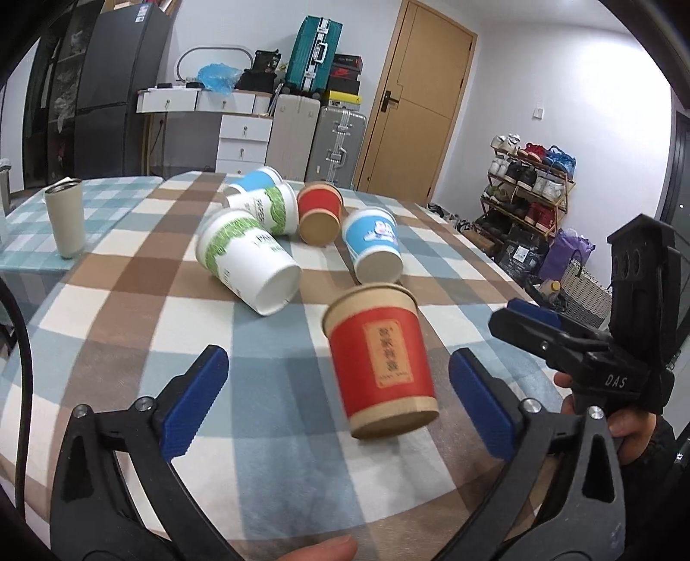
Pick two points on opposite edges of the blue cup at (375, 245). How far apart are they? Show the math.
Actual size ~ 6.6 cm
Endpoints: (348, 250), (398, 242)
Apparent size = sqrt((398 - 348)**2 + (250 - 242)**2) = 51 px
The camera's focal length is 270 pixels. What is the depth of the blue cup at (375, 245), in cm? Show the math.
Depth = focal length * actual size / apparent size = 270 * 6.6 / 51 = 34.9 cm
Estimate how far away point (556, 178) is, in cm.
146.9
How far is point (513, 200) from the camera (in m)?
1.905
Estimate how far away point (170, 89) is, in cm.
137.0
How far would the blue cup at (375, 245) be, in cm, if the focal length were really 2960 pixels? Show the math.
Depth = focal length * actual size / apparent size = 2960 * 6.6 / 51 = 383.1 cm
